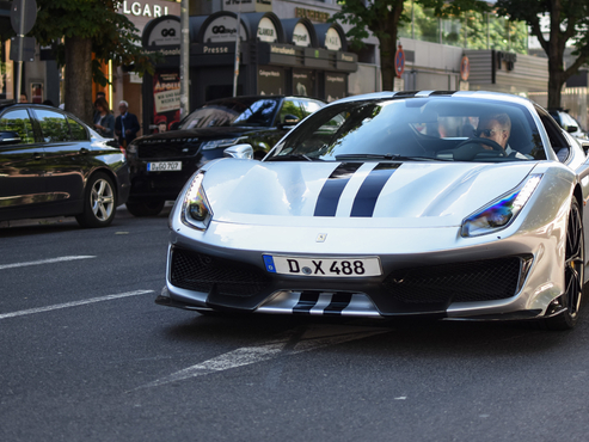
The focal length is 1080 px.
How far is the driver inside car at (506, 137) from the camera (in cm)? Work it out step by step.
Opposite edges: (476, 127), (536, 146)
Actual size ≈ 35.3 cm
Size in the image = √((536 - 476)² + (146 - 127)²) = 63 px
Depth = focal length × actual size / size in the image = 1080 × 35.3 / 63 = 605.1 cm
